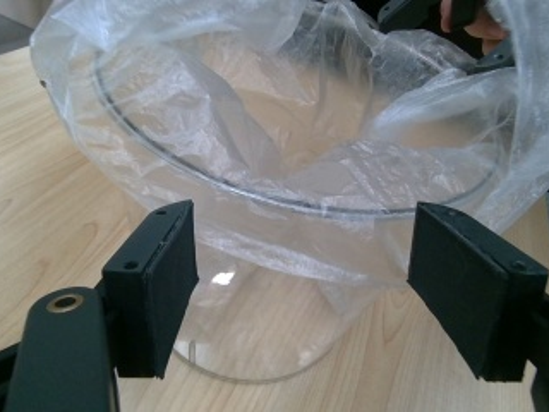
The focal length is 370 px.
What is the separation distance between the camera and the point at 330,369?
9.11 inches

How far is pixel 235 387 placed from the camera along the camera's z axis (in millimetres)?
213

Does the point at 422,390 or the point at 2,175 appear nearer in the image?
the point at 422,390

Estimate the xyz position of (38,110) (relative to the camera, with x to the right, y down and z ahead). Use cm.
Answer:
(-22.4, -9.0, 34.9)

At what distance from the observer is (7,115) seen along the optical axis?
335 millimetres

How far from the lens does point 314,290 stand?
0.269 meters

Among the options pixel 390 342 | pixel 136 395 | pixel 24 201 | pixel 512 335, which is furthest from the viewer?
pixel 24 201

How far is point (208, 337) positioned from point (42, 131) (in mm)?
245

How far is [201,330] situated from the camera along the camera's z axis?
0.760ft

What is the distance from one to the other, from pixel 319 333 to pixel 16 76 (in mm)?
394

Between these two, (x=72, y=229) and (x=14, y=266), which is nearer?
(x=14, y=266)

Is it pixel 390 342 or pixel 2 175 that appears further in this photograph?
pixel 2 175

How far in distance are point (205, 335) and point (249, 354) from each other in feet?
0.098

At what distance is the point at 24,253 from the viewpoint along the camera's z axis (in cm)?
24.4

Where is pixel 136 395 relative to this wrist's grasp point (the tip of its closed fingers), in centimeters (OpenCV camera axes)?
(-8.3, 9.5, 8.6)

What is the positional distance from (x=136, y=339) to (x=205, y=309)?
180 millimetres

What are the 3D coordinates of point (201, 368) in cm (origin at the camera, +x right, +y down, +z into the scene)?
(-4.3, 9.4, 21.6)

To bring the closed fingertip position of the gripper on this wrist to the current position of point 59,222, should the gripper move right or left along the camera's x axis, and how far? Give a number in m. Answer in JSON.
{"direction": "left", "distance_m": 0.164}

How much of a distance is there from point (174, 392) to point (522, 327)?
0.188 metres

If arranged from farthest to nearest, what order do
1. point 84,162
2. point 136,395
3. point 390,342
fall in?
point 84,162
point 390,342
point 136,395

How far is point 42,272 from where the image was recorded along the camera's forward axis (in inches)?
9.35

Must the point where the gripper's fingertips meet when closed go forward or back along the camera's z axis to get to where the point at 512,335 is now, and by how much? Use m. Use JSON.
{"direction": "back", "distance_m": 0.045}

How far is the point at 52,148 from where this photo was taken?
31.8 cm

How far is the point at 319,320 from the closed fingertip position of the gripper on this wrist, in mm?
159

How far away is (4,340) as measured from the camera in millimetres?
205

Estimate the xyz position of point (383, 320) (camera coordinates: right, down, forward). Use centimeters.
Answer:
(7.7, 8.1, 26.4)

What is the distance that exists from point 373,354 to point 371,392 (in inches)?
0.98
